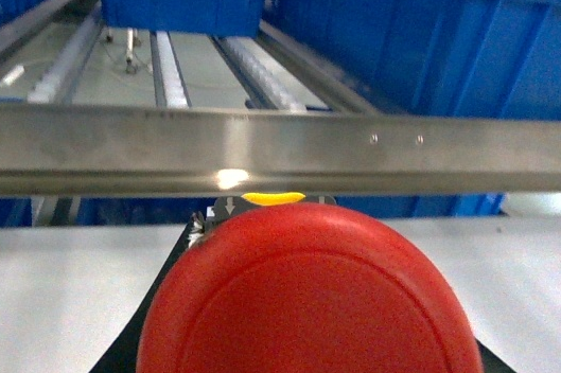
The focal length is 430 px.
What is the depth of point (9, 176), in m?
0.40
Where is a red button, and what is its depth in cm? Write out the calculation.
Pixel: (311, 295)
Edge pixels: (158, 289), (451, 289)
Span in the image = 451 - 158 = 293 px
Real span ≈ 5.0 cm
Distance from the camera = focal length * real span / span in the image = 430 * 5.0 / 293 = 7.3 cm
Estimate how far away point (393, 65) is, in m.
0.56
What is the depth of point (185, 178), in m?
0.43
